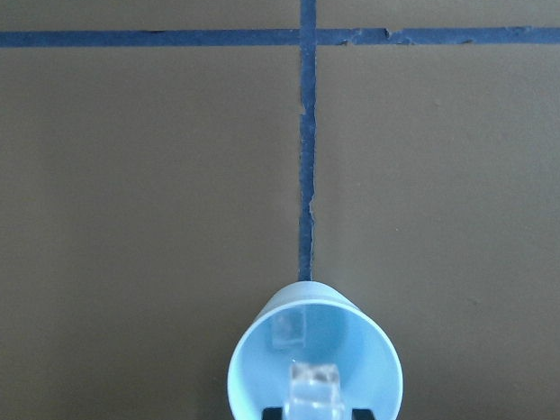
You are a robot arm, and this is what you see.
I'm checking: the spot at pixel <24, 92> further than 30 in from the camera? No
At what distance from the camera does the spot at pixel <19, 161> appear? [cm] The camera is 26.2 cm from the spot at pixel <19, 161>.
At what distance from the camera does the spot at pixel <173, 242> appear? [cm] I'd say 26.3 cm.
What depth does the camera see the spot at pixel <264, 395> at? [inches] I'd estimate 8.8 in.
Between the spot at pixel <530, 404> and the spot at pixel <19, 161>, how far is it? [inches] Just about 14.1 in.
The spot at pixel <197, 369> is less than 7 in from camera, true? No
